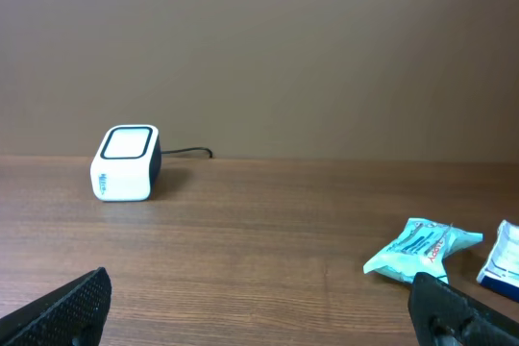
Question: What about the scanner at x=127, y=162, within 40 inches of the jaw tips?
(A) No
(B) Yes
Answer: B

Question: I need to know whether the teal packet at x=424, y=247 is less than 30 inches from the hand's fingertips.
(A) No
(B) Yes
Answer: B

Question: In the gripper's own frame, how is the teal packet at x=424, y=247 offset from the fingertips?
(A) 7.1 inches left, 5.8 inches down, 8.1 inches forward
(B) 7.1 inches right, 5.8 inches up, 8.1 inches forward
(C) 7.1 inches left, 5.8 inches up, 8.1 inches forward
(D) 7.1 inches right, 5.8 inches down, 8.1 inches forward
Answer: D

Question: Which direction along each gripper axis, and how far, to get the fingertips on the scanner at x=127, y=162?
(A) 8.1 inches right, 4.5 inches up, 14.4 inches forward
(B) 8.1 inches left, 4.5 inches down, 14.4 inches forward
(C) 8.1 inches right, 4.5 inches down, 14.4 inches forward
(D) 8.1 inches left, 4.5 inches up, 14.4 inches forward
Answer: B

